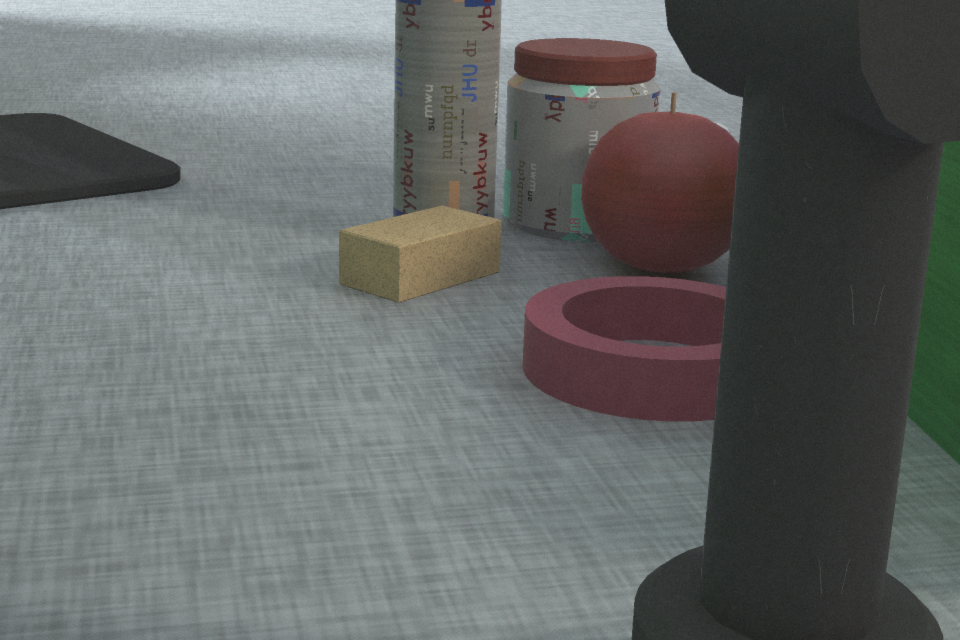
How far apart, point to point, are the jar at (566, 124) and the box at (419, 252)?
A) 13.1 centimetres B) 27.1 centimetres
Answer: A
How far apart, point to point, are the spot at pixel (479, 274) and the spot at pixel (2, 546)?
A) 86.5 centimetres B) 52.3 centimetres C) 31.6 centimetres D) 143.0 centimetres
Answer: C
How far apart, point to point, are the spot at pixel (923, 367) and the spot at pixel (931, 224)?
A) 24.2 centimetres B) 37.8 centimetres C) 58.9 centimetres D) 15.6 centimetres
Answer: A
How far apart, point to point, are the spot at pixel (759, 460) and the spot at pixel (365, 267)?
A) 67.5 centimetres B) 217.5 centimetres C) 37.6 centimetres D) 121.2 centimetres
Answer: C
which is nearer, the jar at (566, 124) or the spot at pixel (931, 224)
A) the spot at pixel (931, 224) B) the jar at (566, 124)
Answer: A
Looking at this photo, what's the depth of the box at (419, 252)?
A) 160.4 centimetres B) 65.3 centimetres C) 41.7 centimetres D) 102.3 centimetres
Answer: B
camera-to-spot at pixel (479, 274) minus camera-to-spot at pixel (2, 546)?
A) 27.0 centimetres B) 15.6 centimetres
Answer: A
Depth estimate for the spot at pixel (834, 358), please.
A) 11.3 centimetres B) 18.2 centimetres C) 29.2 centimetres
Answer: C
